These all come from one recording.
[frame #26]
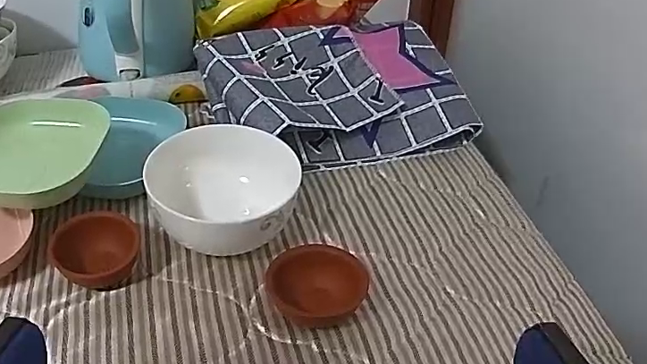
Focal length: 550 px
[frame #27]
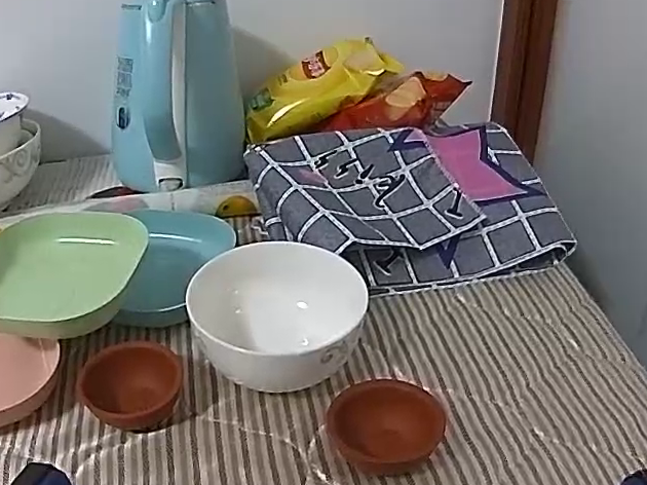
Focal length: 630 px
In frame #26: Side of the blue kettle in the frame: left.
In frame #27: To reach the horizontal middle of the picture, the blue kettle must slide right.
